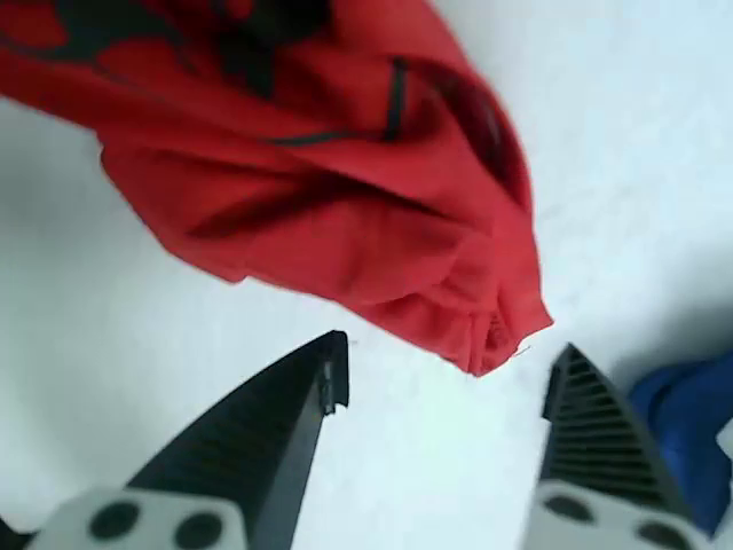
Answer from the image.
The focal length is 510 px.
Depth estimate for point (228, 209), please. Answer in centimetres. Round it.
About 17 cm.

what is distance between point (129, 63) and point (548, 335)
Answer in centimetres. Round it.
About 17 cm.

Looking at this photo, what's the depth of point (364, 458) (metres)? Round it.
About 0.23 m.

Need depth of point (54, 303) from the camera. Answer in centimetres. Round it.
About 20 cm.

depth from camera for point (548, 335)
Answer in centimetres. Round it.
About 20 cm.

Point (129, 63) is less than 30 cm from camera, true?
Yes.

